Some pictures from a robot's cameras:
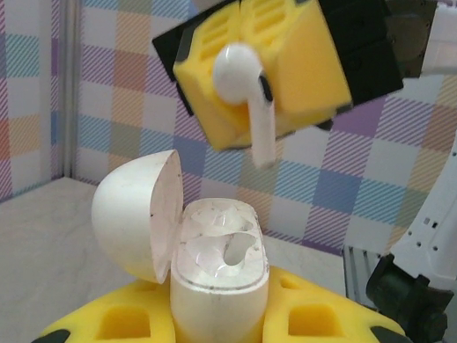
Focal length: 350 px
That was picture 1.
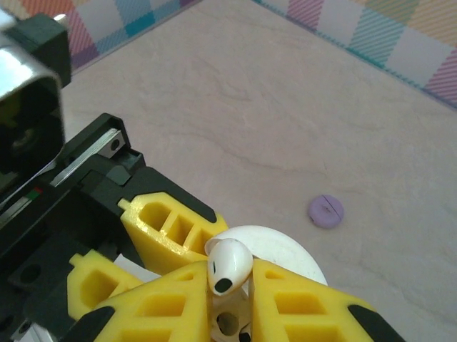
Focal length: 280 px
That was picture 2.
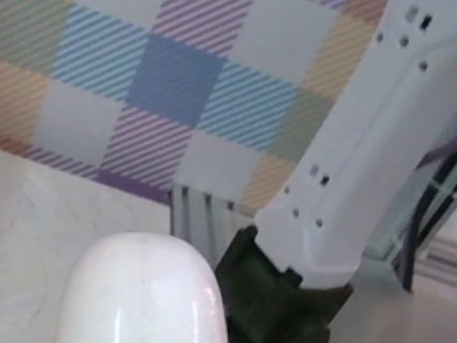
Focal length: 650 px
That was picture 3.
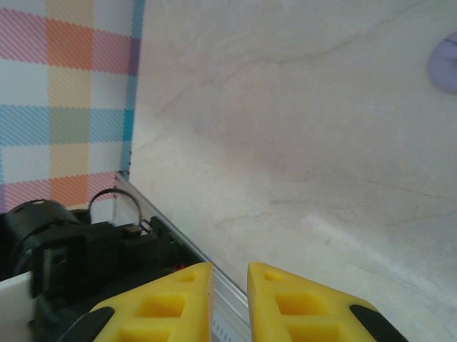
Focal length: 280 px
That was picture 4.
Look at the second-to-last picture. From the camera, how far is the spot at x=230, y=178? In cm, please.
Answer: 80.2 centimetres.
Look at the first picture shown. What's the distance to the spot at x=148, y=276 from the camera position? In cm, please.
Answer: 6.8 centimetres.
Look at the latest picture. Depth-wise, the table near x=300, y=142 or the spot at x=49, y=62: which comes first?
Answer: The table near x=300, y=142.
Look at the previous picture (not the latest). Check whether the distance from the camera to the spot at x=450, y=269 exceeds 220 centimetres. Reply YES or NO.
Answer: NO.
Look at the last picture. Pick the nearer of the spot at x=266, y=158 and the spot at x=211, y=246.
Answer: The spot at x=266, y=158.
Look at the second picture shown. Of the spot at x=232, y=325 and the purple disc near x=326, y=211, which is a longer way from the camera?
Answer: The purple disc near x=326, y=211.
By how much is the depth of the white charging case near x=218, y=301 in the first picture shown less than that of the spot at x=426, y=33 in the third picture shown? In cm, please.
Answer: 30.9 centimetres.
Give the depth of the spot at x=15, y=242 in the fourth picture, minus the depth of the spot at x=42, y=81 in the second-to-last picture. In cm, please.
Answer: -52.4 centimetres.
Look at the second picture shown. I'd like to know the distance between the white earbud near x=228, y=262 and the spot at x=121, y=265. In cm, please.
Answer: 37.4 centimetres.
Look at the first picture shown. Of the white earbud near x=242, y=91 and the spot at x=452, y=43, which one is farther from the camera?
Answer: The spot at x=452, y=43.
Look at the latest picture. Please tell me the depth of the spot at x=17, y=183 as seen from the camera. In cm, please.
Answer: 62.2 centimetres.
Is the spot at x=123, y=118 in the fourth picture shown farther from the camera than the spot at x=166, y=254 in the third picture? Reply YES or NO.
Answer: YES.
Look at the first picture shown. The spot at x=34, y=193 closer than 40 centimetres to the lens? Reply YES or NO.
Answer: NO.
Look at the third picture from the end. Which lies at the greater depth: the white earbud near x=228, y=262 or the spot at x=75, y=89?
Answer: The spot at x=75, y=89.
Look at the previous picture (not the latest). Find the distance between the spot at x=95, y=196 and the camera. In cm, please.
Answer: 69.6 centimetres.
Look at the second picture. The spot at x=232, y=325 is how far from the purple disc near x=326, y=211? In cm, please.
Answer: 34.3 centimetres.
